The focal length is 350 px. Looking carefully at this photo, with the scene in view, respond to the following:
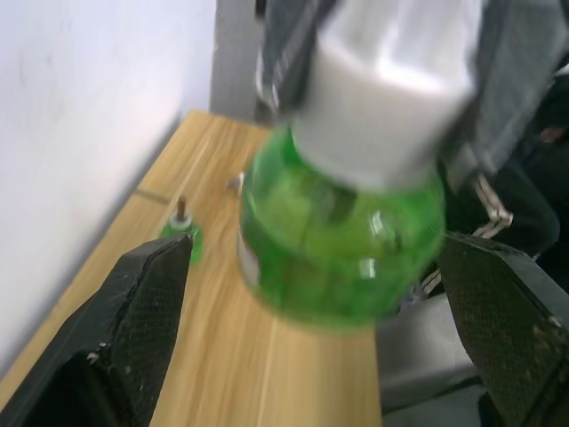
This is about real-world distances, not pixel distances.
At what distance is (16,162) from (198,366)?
22.2cm

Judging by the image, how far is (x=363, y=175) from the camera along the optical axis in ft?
0.230

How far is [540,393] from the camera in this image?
0.061 meters

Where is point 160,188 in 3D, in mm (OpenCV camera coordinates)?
(-158, -32, 445)

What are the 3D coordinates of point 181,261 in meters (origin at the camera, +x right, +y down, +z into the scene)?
(-0.027, 0.013, 0.090)

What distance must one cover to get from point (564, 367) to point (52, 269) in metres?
0.396

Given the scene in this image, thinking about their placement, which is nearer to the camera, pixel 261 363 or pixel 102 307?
pixel 102 307

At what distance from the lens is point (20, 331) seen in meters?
0.301

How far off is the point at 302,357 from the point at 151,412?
272mm

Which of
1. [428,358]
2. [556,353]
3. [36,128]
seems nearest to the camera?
[556,353]

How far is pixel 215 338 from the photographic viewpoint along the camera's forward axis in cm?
32.0

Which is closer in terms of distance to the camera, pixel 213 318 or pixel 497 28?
pixel 497 28

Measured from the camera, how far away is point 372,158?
6.5 cm

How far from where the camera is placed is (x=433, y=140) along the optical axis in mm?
62

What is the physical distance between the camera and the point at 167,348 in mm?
79

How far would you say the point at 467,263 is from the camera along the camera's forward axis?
8.4cm

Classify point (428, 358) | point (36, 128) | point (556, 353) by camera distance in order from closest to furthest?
point (556, 353) → point (36, 128) → point (428, 358)

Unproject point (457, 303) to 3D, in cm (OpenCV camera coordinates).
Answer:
(4.4, 2.3, 8.7)

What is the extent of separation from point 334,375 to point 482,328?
270mm

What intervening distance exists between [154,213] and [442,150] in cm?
39.3

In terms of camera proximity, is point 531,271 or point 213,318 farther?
point 213,318

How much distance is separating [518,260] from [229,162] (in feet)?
1.513

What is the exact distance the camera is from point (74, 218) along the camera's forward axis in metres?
0.359
